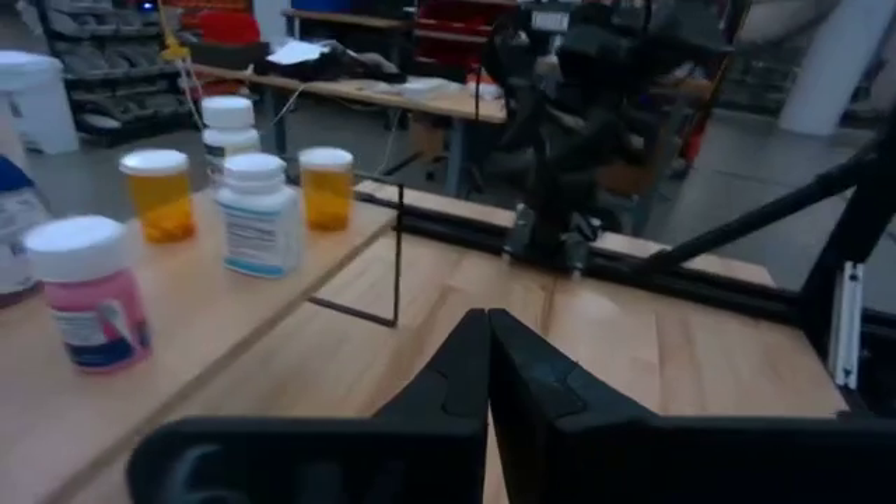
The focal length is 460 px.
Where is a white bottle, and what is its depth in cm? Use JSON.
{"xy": [256, 198], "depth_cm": 31.2}
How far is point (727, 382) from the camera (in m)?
0.501
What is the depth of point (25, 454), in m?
0.199
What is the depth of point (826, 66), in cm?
407.8
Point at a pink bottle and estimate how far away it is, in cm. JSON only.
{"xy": [76, 247], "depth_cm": 21.0}
